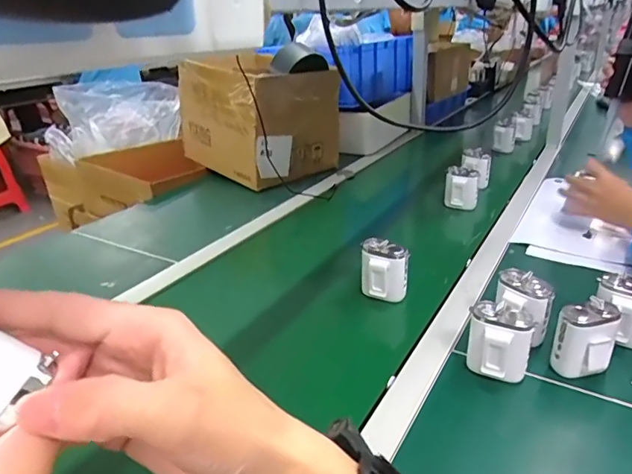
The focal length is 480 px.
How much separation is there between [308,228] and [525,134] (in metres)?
0.78

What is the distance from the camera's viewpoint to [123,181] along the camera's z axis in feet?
3.92

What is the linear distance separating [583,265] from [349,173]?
63.5cm

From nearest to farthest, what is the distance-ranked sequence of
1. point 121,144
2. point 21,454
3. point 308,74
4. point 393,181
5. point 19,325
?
1. point 21,454
2. point 19,325
3. point 308,74
4. point 393,181
5. point 121,144

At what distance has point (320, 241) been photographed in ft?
3.94

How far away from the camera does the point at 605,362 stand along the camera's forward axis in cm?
53.0

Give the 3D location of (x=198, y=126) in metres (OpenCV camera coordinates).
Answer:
(-0.299, -0.284, 1.255)

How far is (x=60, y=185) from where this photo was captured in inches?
59.59

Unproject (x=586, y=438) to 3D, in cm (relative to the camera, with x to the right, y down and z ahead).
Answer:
(27.8, 20.7, 47.7)

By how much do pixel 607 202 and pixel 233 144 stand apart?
2.651 ft

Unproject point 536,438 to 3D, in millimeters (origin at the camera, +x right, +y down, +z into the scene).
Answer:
(224, 205, 476)

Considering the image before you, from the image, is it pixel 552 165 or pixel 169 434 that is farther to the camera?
pixel 552 165

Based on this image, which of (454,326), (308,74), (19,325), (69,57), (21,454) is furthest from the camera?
(308,74)

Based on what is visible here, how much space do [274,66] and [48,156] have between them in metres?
0.80

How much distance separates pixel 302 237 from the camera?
1.18 meters

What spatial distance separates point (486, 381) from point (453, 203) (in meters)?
0.53

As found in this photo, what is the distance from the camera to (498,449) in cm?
46.5

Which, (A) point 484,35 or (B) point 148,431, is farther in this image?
(A) point 484,35

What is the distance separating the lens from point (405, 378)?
0.66m

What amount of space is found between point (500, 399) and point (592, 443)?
0.322 ft

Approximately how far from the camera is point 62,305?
0.21 metres

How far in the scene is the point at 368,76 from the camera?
1.42 metres

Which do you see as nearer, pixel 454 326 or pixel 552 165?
pixel 454 326
